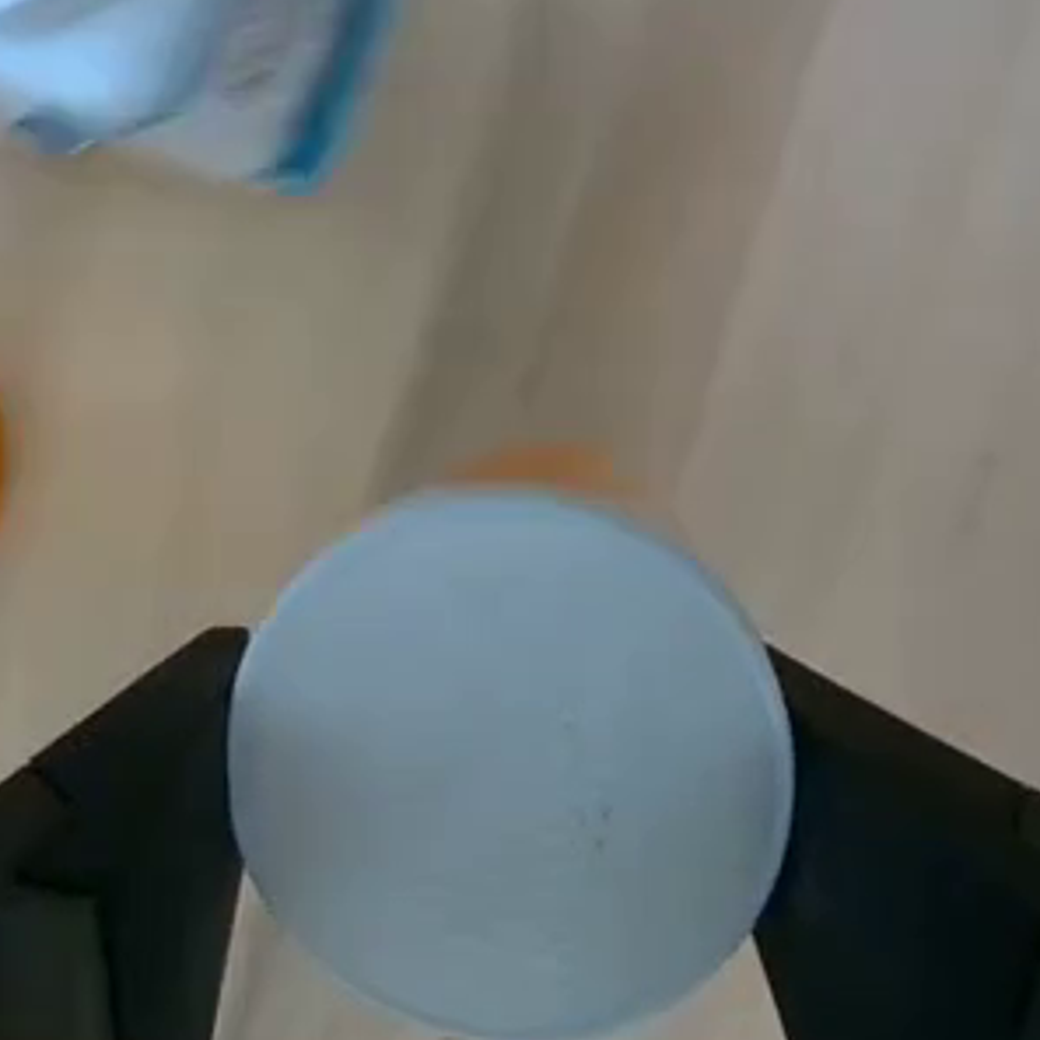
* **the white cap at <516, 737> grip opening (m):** 0.043
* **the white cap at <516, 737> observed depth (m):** 0.086
